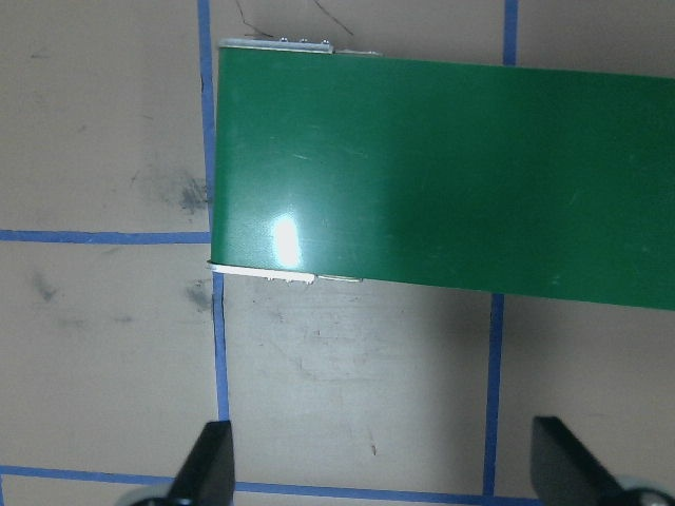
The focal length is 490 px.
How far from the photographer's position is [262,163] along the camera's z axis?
0.35 meters

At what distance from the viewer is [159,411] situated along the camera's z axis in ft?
1.53

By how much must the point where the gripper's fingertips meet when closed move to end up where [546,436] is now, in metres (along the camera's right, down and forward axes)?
(0.044, -0.008, -0.026)

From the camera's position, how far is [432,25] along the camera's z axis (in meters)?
0.39

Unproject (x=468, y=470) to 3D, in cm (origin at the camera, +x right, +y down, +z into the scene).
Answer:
(11.5, 19.9, 44.4)

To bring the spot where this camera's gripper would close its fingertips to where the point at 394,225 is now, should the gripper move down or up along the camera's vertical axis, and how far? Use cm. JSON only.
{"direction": "up", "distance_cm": 7.8}

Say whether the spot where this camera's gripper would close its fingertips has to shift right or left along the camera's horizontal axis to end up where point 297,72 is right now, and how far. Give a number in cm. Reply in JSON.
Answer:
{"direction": "left", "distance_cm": 4.2}

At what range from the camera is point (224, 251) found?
360 mm

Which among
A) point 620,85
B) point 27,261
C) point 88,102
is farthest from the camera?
point 27,261

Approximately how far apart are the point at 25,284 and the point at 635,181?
520 millimetres

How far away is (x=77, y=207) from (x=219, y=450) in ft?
1.26

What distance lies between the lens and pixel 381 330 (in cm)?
43.2

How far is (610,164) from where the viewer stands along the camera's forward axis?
331mm

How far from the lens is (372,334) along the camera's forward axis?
1.420 ft

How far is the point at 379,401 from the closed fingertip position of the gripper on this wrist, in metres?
0.29

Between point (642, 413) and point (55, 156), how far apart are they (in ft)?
1.85

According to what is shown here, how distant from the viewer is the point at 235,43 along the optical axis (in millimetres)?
338

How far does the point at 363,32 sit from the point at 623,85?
0.20 metres

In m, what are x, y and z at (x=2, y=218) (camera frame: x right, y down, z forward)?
(-0.315, -0.031, 0.450)

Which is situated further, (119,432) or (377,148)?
(119,432)

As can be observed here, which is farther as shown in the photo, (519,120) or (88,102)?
(88,102)

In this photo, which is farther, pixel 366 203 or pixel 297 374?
pixel 297 374

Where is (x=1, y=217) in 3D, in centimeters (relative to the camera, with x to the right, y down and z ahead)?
(-31.6, -3.2, 45.0)

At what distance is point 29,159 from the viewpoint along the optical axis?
439 millimetres

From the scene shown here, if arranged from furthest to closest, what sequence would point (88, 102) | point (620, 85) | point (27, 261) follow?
1. point (27, 261)
2. point (88, 102)
3. point (620, 85)

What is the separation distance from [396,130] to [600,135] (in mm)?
138

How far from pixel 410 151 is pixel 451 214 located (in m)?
0.05
